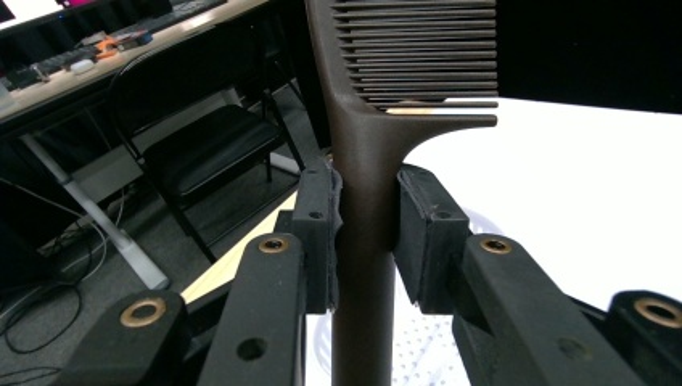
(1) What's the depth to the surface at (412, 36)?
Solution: The surface at (412, 36) sits about 95 millimeters away.
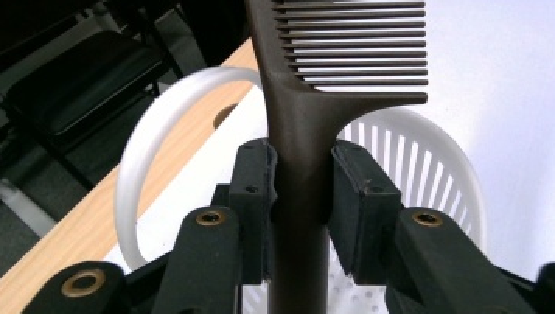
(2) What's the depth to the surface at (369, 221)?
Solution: The surface at (369, 221) sits about 79 millimeters away.
